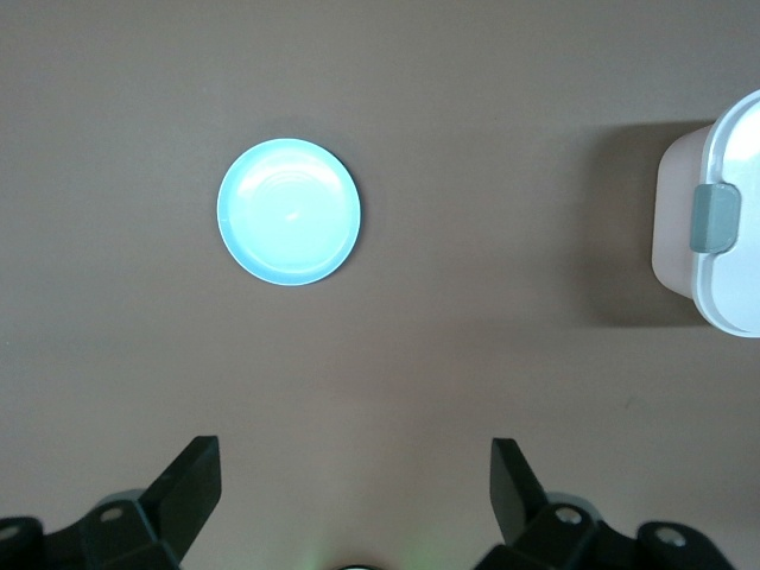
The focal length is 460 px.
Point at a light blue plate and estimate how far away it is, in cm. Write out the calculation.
Location: (289, 213)
Endpoints: (289, 139), (289, 285)
Apparent size = 285 - 139 = 146 px
Physical size ≈ 18.6 cm
Depth = focal length · physical size / apparent size = 460 · 18.6 / 146 = 58.6 cm
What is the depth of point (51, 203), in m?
0.617
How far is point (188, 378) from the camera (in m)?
0.654
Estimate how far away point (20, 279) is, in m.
0.639
